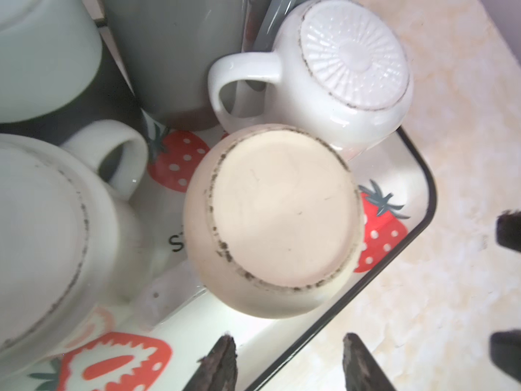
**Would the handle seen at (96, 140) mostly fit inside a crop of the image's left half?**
yes

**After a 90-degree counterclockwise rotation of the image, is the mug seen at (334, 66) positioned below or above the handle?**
above

